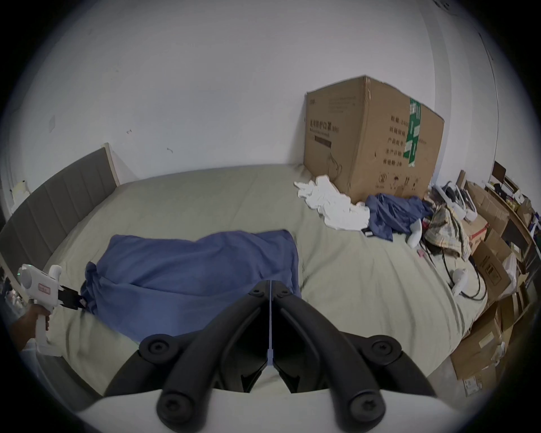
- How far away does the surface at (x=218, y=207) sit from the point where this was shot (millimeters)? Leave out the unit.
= 580
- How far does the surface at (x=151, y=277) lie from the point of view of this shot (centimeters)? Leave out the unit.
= 30.2
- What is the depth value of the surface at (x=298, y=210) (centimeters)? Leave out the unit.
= 55.9
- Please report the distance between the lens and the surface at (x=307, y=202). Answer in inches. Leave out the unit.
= 23.4
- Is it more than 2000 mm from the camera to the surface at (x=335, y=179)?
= no
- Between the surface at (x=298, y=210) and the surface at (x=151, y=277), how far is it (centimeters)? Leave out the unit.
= 49.7
